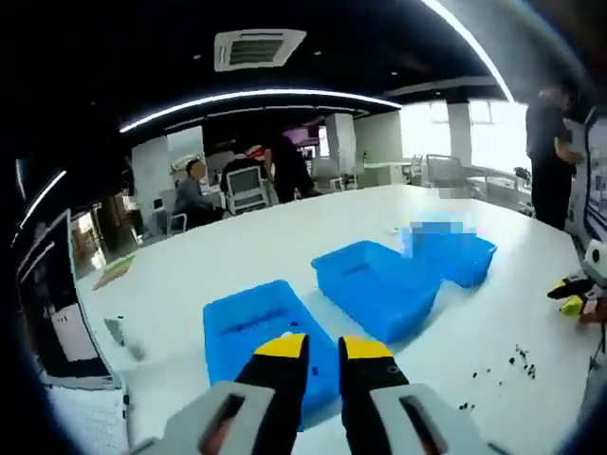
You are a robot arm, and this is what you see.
Which is farther out, the point at (365, 276) or the white worktop at (285, 237)?
=> The white worktop at (285, 237).
camera to the point at (302, 74) longer than camera to the point at (376, 172)? Return a boolean.
=> False
How far is the white worktop at (285, 237) from the point at (302, 74)? Report lengths in centimetres. A rough figure will do.
=> 337 cm.
How much farther than the point at (384, 259) is the point at (257, 273) from the camera? Report lengths in centimetres. A rough figure will do.
=> 7 cm.
In this picture, how far from the camera is the point at (482, 227)? Report lengths in centimetres. A rough figure will do.
=> 47 cm.
